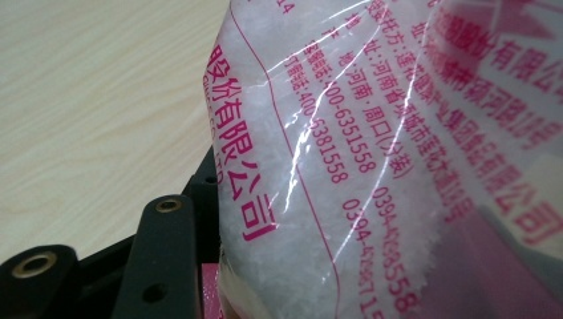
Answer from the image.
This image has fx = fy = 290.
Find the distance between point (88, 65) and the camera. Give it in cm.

21 cm

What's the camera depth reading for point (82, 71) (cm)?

21 cm

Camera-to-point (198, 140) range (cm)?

16 cm

